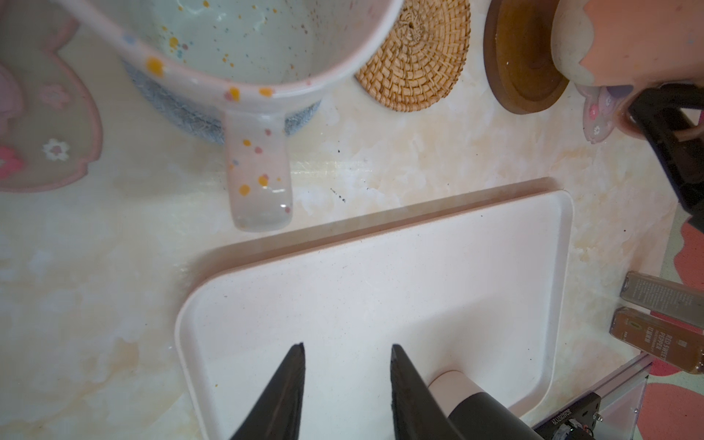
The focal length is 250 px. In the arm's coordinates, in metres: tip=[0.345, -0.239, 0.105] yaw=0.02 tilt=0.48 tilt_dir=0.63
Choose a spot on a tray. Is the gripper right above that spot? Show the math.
Tray: at (451, 285)
Going straight down, the gripper lands at: (299, 268)
Error right in the image ≈ 0.142 m
Error up in the image ≈ -0.039 m
Image right, in the arm's axes = (cos(yaw), sin(yaw)) = (cos(0.02), sin(0.02)) = (1.000, 0.020)
Image up, in the arm's axes = (-sin(yaw), cos(yaw)) = (-0.020, 1.000)
Move = error right × image right + error up × image up = 0.142 × (1.000, 0.020) + (-0.039) × (-0.020, 1.000) = (0.143, -0.036) m
New position = tip + move = (0.345, -0.239) + (0.143, -0.036) = (0.488, -0.275) m
Distance to move = √(0.143² + (-0.036)²) = 0.147 m
Lined up (within 0.02 m)? 0.147 ≥ 0.02, so no
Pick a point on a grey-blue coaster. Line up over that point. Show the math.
Grey-blue coaster: at (177, 110)
Going straight down, the gripper lands at: (299, 268)
Error right in the image ≈ -0.061 m
Error up in the image ≈ 0.094 m
Image right, in the arm's axes = (cos(yaw), sin(yaw)) = (cos(0.02), sin(0.02)) = (1.000, 0.020)
Image up, in the arm's axes = (-sin(yaw), cos(yaw)) = (-0.020, 1.000)
Move = error right × image right + error up × image up = -0.061 × (1.000, 0.020) + 0.094 × (-0.020, 1.000) = (-0.063, 0.093) m
New position = tip + move = (0.345, -0.239) + (-0.063, 0.093) = (0.282, -0.146) m
Distance to move = √((-0.063)² + 0.093²) = 0.112 m
Already lined up (within 0.02 m)? 0.112 ≥ 0.02, so no
